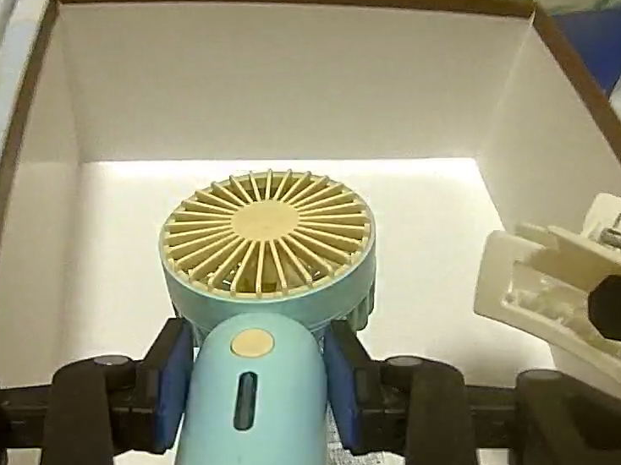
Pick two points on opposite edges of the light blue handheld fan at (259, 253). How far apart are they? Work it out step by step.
Physical span ≈ 5.2 cm
Opposite edges: (162, 261), (373, 245)
Span in the image = √((373 − 162)² + (261 − 245)²) = 212 px
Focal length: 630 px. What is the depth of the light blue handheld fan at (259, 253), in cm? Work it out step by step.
Depth = focal length × physical span / span in the image = 630 × 5.2 / 212 = 15.5 cm
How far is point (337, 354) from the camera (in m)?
0.12
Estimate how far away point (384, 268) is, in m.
0.32
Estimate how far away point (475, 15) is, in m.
0.30
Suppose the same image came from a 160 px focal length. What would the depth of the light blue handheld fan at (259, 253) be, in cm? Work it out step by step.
Depth = focal length × physical span / span in the image = 160 × 5.2 / 212 = 3.9 cm
